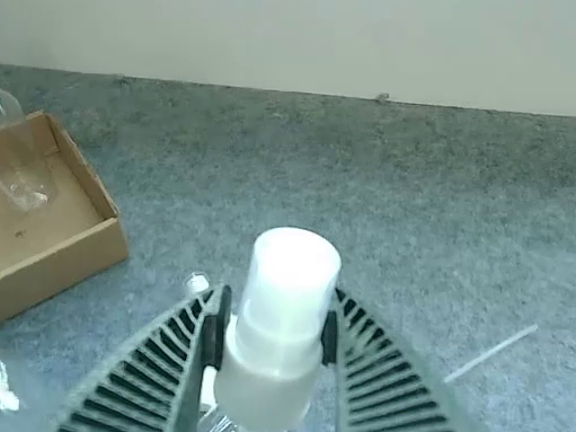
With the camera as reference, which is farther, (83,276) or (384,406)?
(83,276)

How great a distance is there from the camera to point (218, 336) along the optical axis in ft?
0.39

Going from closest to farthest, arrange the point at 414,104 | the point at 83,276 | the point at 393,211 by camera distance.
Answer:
the point at 83,276
the point at 393,211
the point at 414,104

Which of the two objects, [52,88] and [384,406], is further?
[52,88]

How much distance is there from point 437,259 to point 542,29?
0.706 feet

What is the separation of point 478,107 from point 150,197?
310 millimetres

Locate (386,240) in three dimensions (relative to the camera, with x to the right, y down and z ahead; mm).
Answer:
(72, 18, 375)

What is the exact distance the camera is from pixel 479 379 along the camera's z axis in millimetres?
304

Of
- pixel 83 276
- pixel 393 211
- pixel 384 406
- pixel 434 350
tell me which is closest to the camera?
pixel 384 406

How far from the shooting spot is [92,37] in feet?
1.61

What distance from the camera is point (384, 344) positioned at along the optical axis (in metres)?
0.11

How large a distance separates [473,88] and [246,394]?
42.0 centimetres

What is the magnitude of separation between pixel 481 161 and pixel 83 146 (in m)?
0.35

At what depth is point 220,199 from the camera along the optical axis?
40.5 cm

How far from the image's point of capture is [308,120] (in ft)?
1.54

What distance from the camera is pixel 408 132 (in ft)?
1.50

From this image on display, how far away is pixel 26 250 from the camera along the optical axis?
0.37 metres

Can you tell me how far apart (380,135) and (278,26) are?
0.13 meters

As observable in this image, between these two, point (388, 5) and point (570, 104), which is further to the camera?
point (570, 104)

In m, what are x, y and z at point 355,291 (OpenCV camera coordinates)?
(0.046, 0.051, 0.345)

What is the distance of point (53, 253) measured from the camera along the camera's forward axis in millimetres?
318

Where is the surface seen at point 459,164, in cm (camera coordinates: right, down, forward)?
(14.4, -4.4, 43.1)

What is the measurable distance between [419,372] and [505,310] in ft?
0.88
